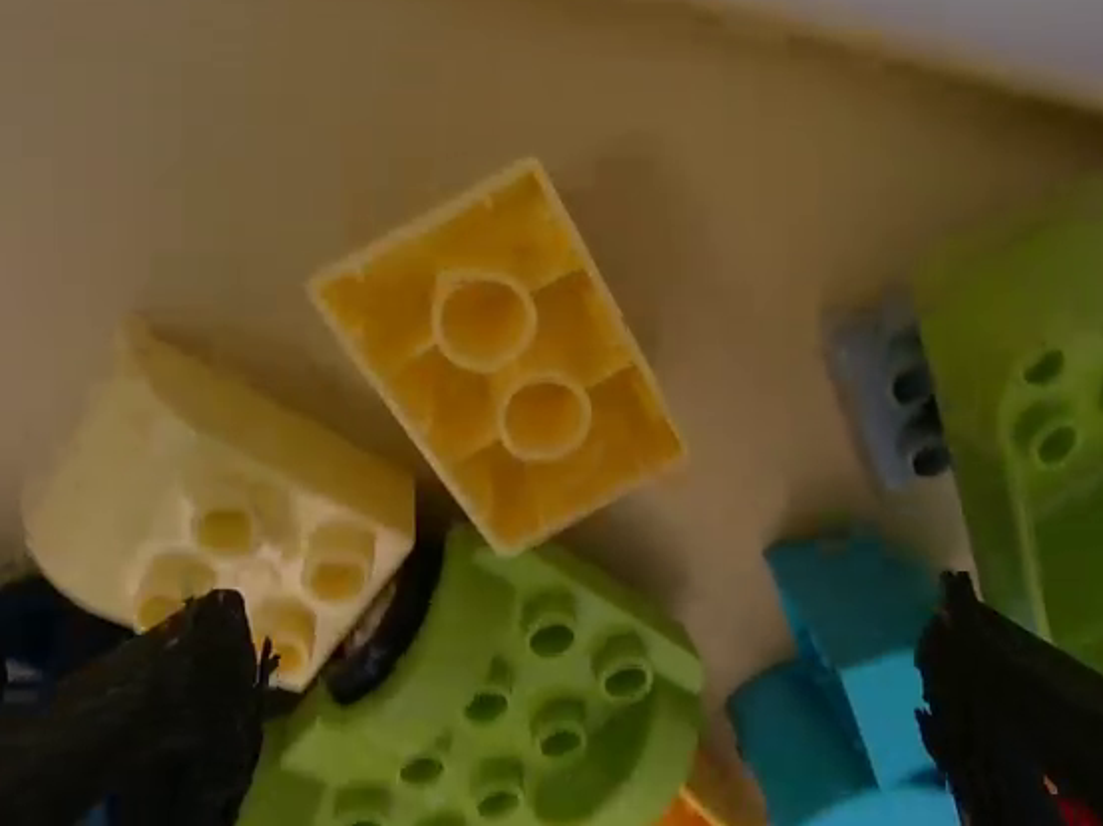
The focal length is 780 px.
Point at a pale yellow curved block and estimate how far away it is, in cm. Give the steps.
Position in the image: (223, 506)
Opposite edges: (69, 440), (364, 606)
Span in pixels = sqrt((364 - 69)**2 + (606 - 440)**2) = 338 px
Actual span ~ 4.9 cm
Distance from the camera = focal length * actual span / span in pixels = 780 * 4.9 / 338 = 11.3 cm
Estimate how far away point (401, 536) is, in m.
0.118
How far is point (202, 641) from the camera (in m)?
0.083
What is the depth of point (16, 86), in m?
0.101
